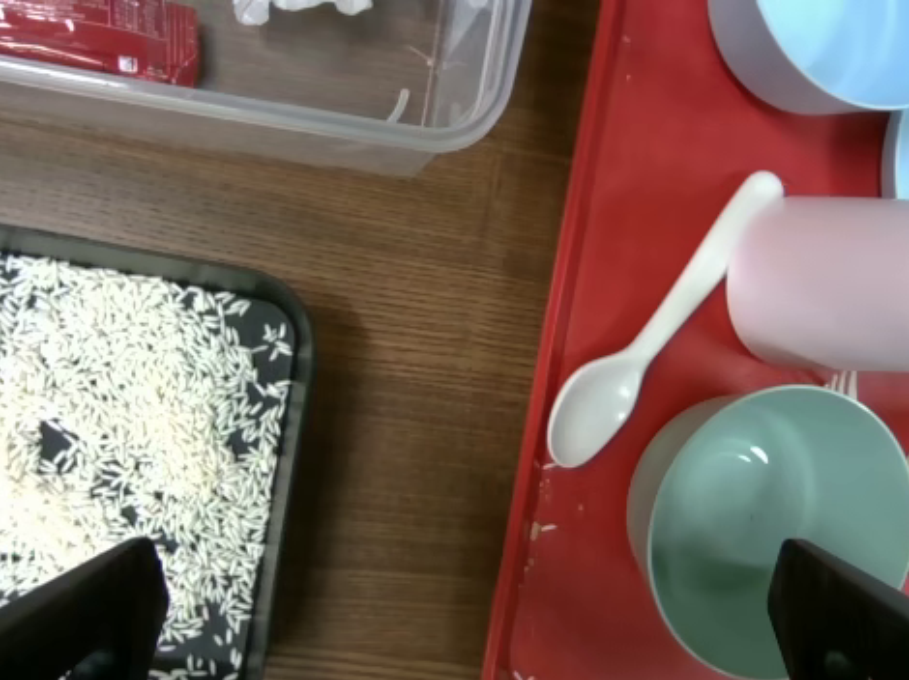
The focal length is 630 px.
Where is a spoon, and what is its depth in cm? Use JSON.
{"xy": [594, 402], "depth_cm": 27.1}
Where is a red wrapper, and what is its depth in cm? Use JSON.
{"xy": [120, 37], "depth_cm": 23.3}
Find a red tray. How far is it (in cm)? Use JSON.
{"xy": [679, 134], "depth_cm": 27.7}
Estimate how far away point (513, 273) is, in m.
0.269
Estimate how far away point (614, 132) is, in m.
0.272
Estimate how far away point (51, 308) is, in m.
0.233
